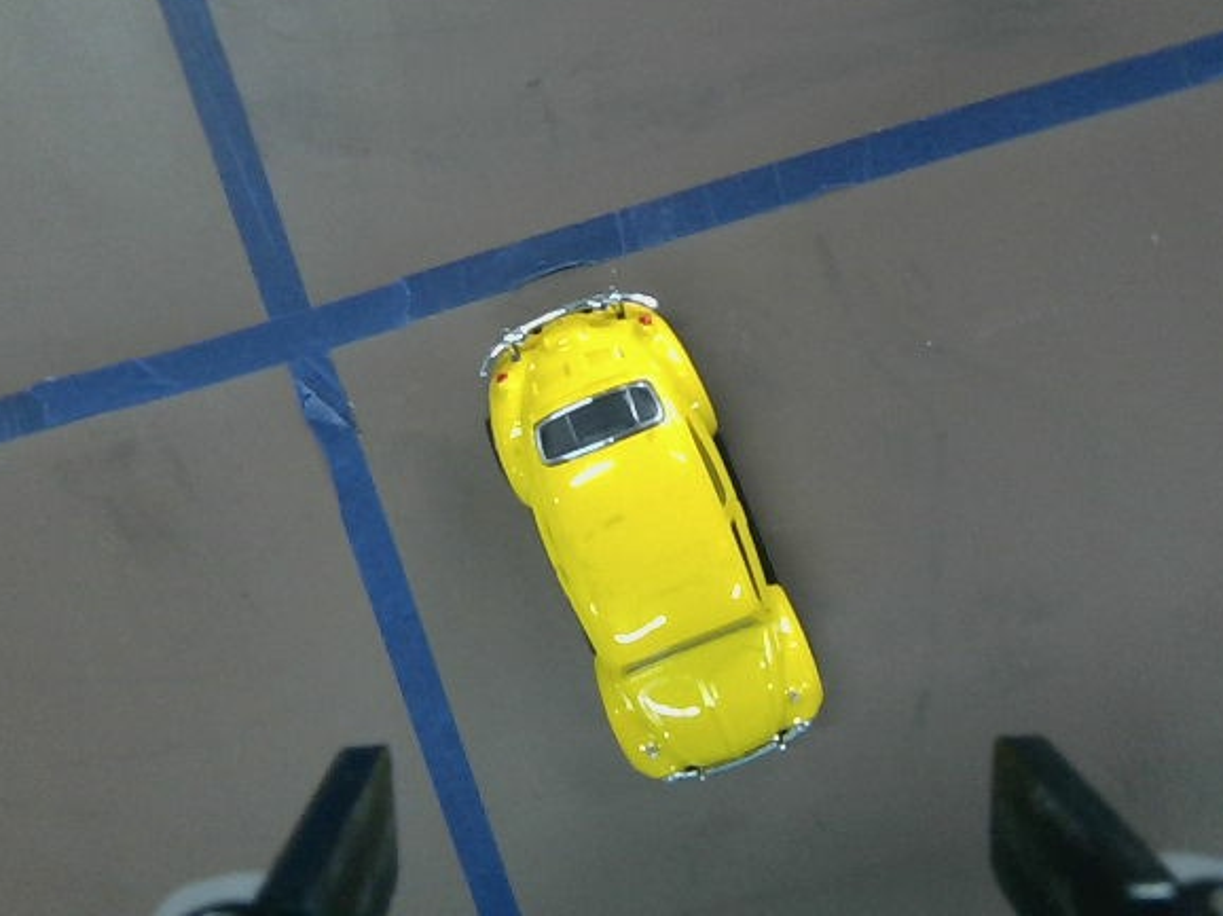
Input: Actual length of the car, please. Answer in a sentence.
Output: I'd guess 10.9 cm.
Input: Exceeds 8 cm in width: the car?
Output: No.
